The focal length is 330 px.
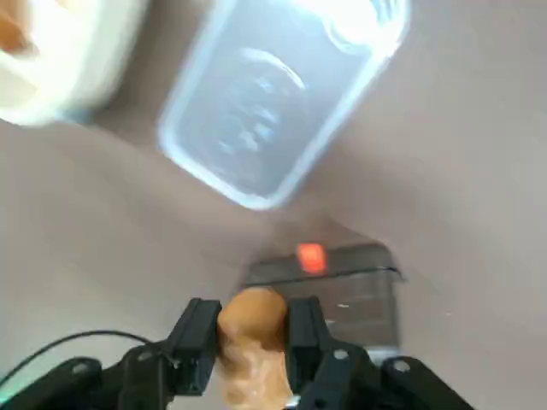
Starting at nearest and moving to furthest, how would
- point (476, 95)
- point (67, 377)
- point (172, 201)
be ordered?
point (67, 377), point (476, 95), point (172, 201)

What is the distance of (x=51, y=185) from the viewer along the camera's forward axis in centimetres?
29.6

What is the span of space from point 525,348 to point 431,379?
28.9 centimetres

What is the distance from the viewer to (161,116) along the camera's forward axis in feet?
0.852

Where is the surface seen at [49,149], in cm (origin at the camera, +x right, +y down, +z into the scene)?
(-19.6, -5.1, 28.3)

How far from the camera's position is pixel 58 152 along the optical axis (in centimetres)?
28.3

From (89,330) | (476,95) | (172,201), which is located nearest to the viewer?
(476,95)

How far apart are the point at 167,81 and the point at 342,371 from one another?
0.772 ft

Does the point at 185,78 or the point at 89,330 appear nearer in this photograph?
the point at 185,78

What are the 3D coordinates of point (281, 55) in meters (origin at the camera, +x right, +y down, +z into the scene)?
(0.004, -0.108, 0.232)

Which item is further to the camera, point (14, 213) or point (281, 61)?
point (14, 213)

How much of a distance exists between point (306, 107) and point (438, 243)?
0.154 meters

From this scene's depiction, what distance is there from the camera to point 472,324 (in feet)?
0.961

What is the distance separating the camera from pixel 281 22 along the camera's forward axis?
0.736ft

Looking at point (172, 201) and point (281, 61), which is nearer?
point (281, 61)

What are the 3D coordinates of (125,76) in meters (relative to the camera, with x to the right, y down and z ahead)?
(-0.116, -0.102, 0.252)

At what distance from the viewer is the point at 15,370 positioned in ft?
1.307

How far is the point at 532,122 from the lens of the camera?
22.8 cm

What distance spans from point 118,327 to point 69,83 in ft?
0.902

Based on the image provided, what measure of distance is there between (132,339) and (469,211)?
1.145 ft

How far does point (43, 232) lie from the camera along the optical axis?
317 mm

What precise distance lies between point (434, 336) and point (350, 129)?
8.15 inches

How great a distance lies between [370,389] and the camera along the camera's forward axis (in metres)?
0.088
